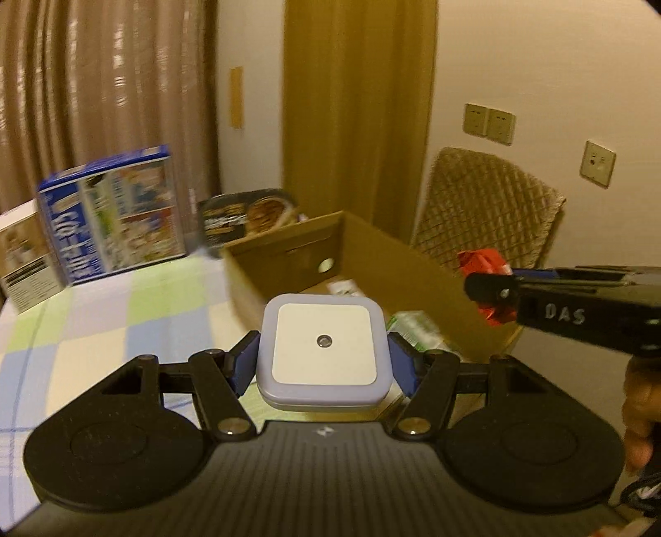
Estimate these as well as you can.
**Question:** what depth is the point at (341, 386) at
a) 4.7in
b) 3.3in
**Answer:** a

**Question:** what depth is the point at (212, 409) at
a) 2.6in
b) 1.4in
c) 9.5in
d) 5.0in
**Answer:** a

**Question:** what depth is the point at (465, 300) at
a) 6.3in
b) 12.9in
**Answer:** b

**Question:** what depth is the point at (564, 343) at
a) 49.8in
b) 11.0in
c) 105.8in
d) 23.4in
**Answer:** d

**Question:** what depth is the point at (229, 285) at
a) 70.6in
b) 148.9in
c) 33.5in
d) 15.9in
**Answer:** d

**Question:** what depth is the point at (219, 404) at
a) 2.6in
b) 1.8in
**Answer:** a

